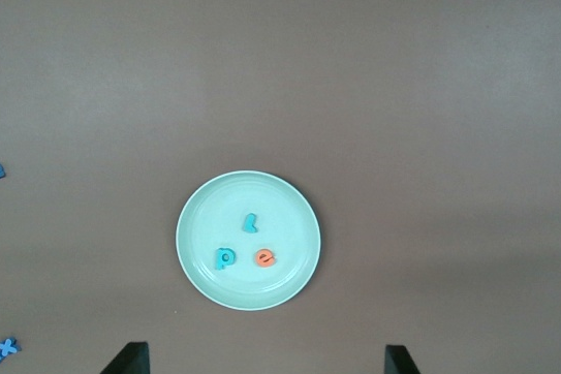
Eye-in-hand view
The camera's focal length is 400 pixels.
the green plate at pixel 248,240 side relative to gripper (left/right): Left
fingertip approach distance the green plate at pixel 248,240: 0.406m
